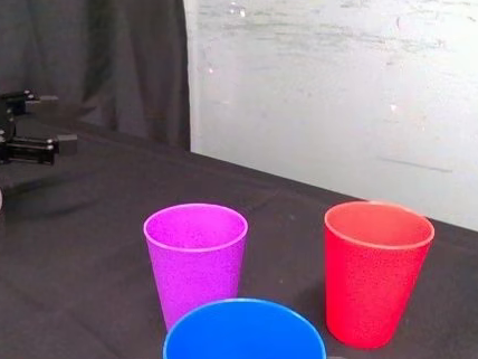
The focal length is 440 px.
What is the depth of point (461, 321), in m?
0.311
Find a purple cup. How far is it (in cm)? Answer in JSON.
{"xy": [196, 239], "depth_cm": 30.6}
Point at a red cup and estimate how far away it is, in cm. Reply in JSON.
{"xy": [370, 301], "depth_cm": 26.6}
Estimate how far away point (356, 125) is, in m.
0.774
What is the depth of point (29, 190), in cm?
54.0
